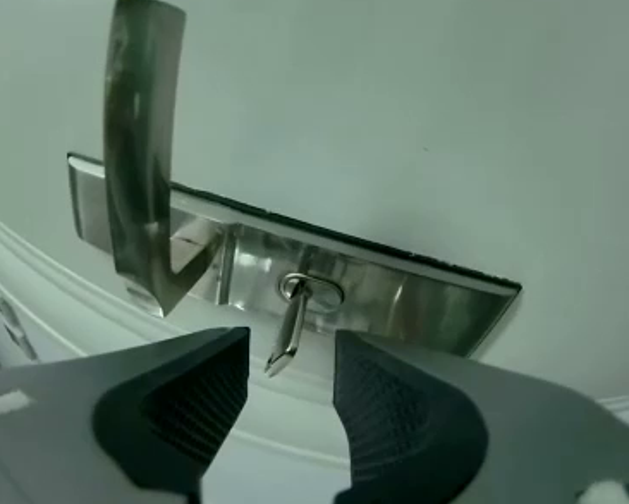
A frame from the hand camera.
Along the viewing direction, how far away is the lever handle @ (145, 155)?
7.1 centimetres
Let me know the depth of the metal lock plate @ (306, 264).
13.9 centimetres
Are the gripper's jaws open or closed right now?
Open
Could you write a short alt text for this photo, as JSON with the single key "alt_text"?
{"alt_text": "Two dark gripper fingers in front of a pale door with a metal lever handle and a key in its lock."}
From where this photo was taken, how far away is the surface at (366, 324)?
15.7 centimetres
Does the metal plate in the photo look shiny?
Yes, it does.
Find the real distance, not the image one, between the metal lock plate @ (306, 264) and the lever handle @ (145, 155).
9.3 centimetres
